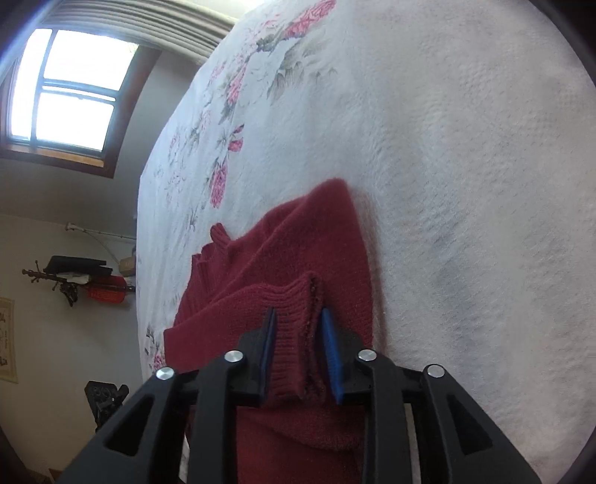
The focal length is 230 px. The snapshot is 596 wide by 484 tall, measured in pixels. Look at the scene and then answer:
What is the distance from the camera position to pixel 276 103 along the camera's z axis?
23.1cm

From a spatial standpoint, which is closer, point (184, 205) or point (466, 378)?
point (466, 378)

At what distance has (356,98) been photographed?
139 mm

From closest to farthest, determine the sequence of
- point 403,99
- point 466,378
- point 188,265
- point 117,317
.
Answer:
point 466,378 < point 403,99 < point 188,265 < point 117,317

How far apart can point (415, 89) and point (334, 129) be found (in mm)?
71

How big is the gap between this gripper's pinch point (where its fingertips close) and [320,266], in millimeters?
33

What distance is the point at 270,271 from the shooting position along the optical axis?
176 millimetres

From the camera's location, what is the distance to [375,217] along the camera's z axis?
0.124 metres

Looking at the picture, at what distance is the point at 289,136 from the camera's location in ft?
0.659

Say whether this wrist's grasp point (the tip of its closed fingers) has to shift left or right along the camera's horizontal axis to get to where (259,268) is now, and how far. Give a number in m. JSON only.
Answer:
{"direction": "left", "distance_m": 0.034}

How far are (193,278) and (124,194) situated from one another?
2302 millimetres

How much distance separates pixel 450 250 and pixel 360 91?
132mm

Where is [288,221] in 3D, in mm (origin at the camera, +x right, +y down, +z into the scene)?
(-7, -23, 158)

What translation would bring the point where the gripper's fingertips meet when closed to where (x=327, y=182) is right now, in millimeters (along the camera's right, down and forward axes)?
(17, -83, 12)

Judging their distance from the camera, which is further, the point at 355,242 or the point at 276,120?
the point at 276,120

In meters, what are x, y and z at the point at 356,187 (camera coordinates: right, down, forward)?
(0.036, -0.042, 0.137)

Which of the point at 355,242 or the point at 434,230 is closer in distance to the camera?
the point at 434,230

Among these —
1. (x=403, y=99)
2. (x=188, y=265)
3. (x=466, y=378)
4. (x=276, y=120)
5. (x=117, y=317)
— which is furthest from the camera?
(x=117, y=317)

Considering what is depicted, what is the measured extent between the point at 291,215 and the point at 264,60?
346 millimetres

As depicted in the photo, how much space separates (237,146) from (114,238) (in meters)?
2.826

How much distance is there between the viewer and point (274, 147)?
222 mm

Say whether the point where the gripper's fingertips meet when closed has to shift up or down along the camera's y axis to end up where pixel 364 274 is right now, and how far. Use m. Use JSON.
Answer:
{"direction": "up", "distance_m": 0.025}

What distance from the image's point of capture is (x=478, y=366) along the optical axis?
0.237 feet

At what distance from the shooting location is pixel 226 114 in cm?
38.1

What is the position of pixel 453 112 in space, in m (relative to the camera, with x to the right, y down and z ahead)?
(0.089, -0.082, 0.091)

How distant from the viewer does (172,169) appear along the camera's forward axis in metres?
0.685

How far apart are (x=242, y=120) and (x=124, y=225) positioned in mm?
2760
